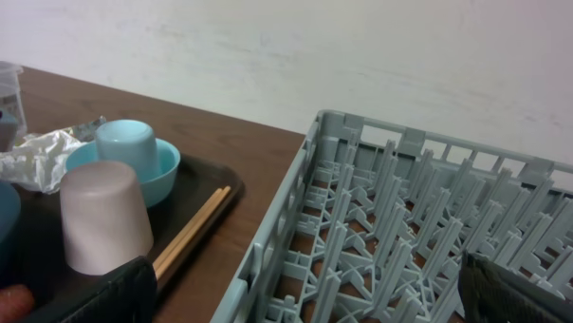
> fingertips to the light blue bowl at (157, 188), forward component along the approach axis only? Answer in a sentence.
Ignoring sideways offset, the light blue bowl at (157, 188) is ahead of the fingertips along the approach axis by 0.227 metres.
> From the tips of the fingers, how far is it to the brown tray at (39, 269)? Answer in a sentence.
The brown tray is located 0.291 metres from the end effector's fingertips.
> Lateral offset direction of the light blue bowl at (157, 188) relative to the TCP: left or right? Answer in a sentence.
Relative to the end effector, the light blue bowl at (157, 188) falls on the left.
